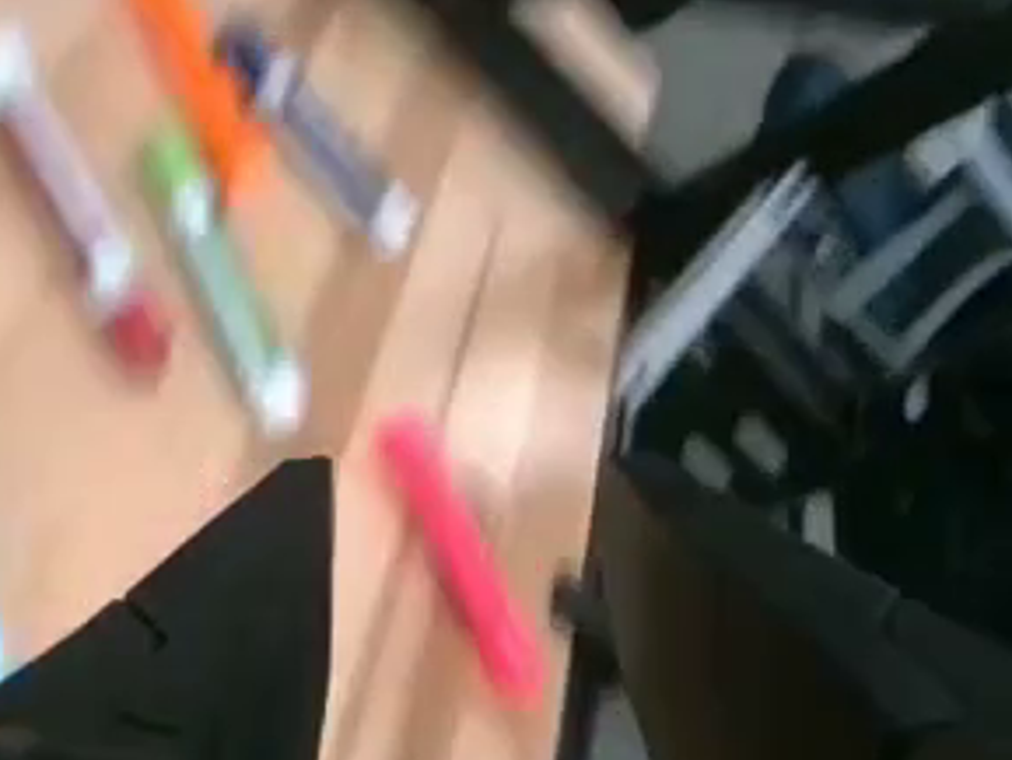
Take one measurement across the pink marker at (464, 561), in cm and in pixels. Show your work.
Real size ~ 13.5 cm
Edge pixels: (393, 415), (538, 710)
Apparent size = sqrt((538 - 393)**2 + (710 - 415)**2) = 329 px
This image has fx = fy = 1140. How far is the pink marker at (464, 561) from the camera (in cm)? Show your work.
Depth = focal length * real size / apparent size = 1140 * 13.5 / 329 = 46.8 cm
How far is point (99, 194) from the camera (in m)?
0.409
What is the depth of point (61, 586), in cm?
33.8
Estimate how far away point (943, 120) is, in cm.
56.9
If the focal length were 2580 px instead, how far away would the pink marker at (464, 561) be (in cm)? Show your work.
Depth = focal length * real size / apparent size = 2580 * 13.5 / 329 = 105.9 cm
